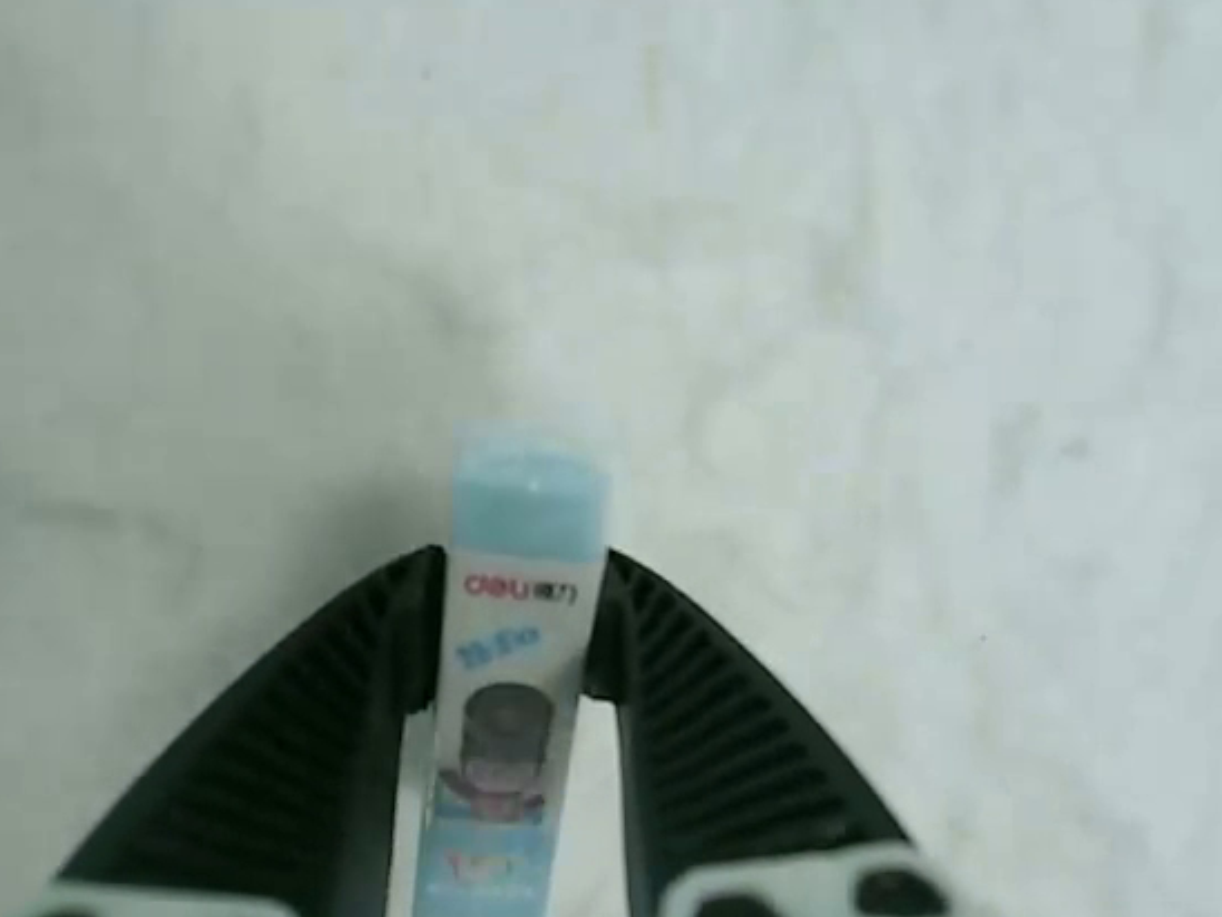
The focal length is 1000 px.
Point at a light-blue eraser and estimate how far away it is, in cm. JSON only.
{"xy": [513, 674], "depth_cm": 12.4}
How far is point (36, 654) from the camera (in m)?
0.14
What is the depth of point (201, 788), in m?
0.09
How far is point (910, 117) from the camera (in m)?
0.15
